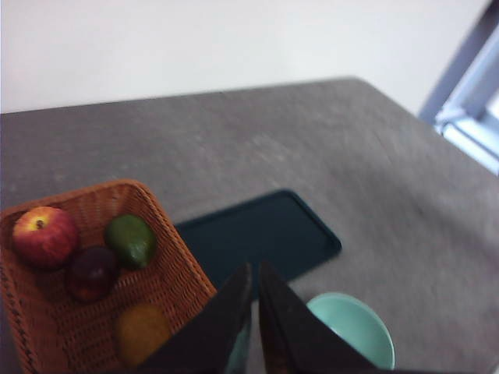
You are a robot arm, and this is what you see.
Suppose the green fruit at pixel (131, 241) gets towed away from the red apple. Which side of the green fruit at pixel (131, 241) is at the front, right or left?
right
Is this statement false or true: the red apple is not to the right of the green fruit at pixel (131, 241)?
true
